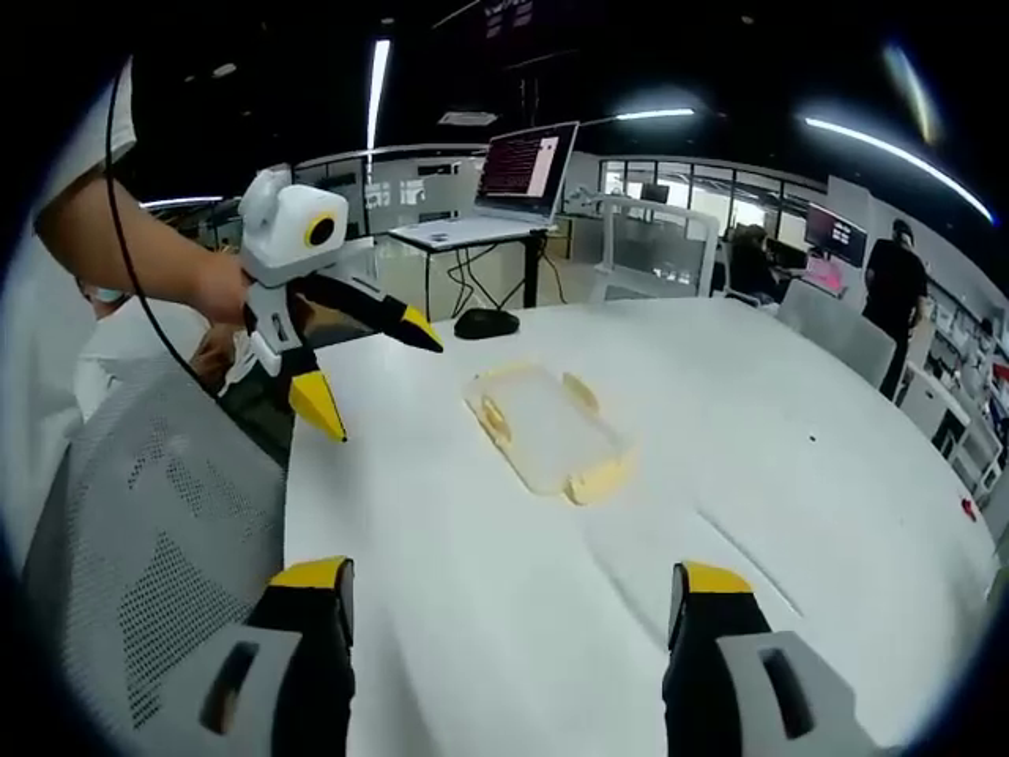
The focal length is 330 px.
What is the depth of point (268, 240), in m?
0.165
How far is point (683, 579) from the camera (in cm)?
8.5
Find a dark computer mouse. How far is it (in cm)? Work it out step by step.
Location: (478, 324)
Endpoints: (456, 324), (517, 324)
Apparent span = 517 − 456 = 61 px
Actual span ≈ 9.7 cm
Depth = focal length × actual span ÷ apparent span = 330 × 9.7 ÷ 61 = 52.5 cm
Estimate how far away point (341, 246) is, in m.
0.230
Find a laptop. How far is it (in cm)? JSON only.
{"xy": [527, 161], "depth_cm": 60.2}
